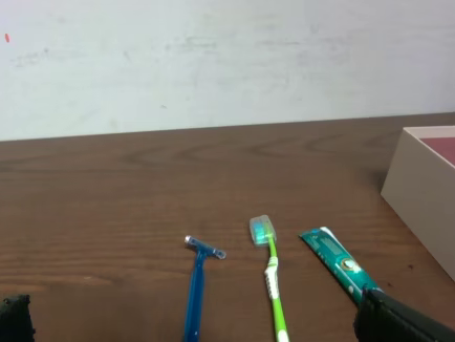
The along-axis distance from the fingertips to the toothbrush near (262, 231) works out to 23 centimetres.
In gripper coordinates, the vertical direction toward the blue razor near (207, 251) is down.
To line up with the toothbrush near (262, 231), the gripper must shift right.
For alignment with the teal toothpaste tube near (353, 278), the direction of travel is right.
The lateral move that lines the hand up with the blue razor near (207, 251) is 2 centimetres to the right.
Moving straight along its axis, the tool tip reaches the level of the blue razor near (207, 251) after 21 centimetres.
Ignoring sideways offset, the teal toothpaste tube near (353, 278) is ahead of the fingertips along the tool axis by 16 centimetres.
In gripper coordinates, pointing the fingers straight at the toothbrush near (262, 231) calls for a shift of 8 centimetres to the right and 12 centimetres down.
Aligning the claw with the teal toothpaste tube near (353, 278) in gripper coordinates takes 15 centimetres to the right and 13 centimetres down.
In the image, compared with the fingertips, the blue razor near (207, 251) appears higher.
